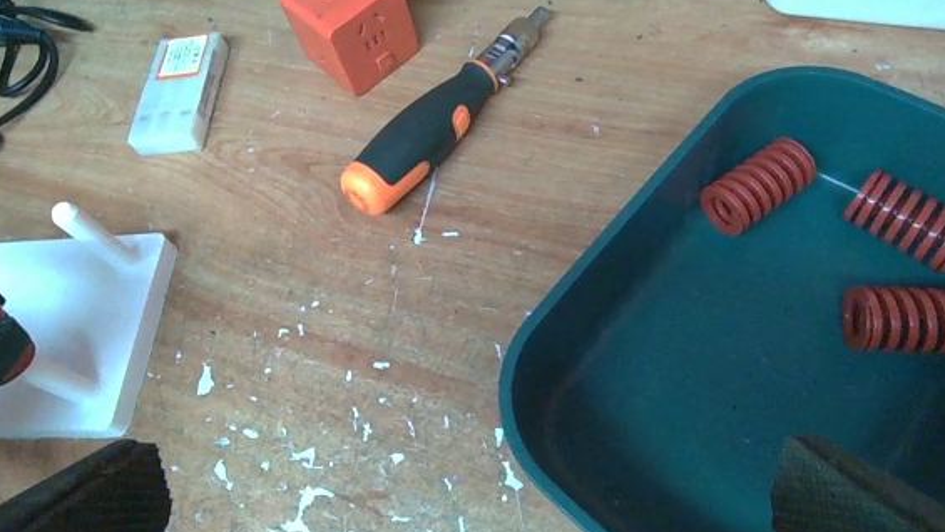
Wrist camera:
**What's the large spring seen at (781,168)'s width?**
1.1 inches

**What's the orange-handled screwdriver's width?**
1.3 inches

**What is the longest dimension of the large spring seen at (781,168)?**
2.3 inches

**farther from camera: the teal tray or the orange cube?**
the orange cube

